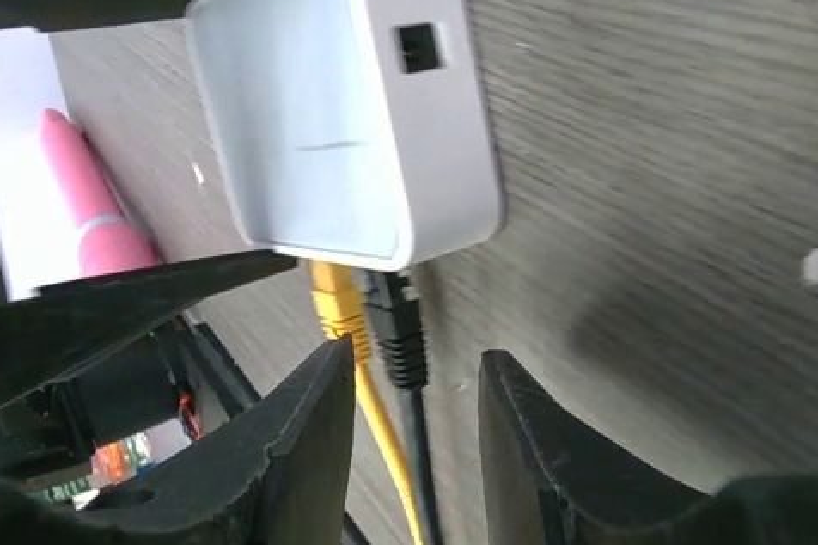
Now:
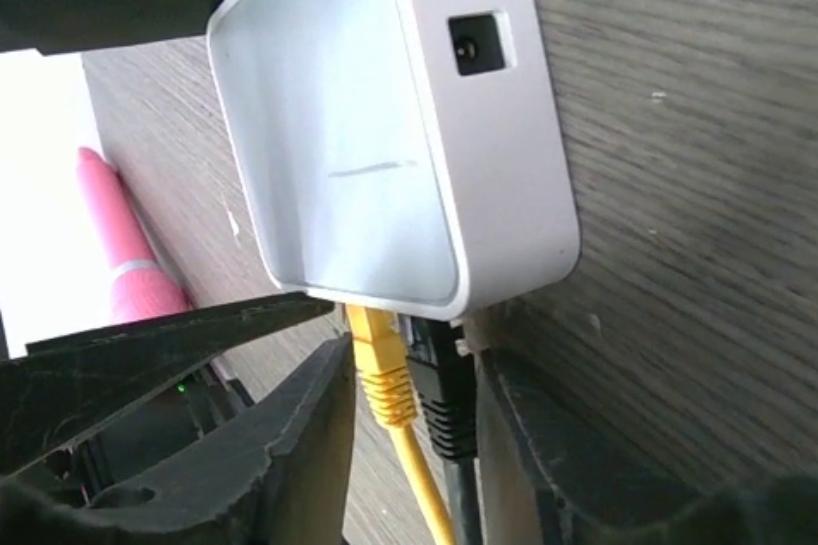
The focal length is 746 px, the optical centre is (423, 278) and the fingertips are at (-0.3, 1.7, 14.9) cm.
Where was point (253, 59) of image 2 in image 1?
[227, 45]
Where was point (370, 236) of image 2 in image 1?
[329, 202]
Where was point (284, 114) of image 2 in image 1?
[254, 94]
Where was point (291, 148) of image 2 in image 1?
[260, 124]
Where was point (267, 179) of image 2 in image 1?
[239, 149]
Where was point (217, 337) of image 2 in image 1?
[196, 286]
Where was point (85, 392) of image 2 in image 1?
[84, 329]
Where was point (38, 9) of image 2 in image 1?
out of view
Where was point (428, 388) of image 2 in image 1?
[382, 328]
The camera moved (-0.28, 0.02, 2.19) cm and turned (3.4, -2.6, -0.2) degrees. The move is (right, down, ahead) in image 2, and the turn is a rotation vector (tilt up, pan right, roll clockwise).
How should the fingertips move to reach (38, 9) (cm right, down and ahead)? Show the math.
Same point in image 1: out of view, so can't triangulate
Depth ≈ 16.2 cm
Right of the camera ≈ -8.5 cm
Down from the camera ≈ -5.9 cm
From the fingertips = (right, down, depth) − fingertips = (-8.5, -5.9, 16.2) − (-0.3, 1.7, 14.9) = (-8.2, -7.6, 1.3) cm
Would closing now pinch that exact spot? no
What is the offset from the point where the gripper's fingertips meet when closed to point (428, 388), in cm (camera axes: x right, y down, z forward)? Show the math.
Same point in image 1: (382, 328)
Lens distortion: small, but the parallax is too slight for a reliable depth
Depth ≈ 14.9 cm
Right of the camera = (x − centre x) × depth ÷ focal length = (428 − 423) × 14.9 ÷ 746 = 0.1 cm
Down from the camera = (y − centre y) × depth ÷ focal length = (388 − 278) × 14.9 ÷ 746 = 2.2 cm
From the fingertips = (right, down, depth) − fingertips = (0.1, 2.2, 14.9) − (-0.3, 1.7, 14.9) = (0.4, 0.5, 0.0) cm
Would closing now pinch that exact spot? yes
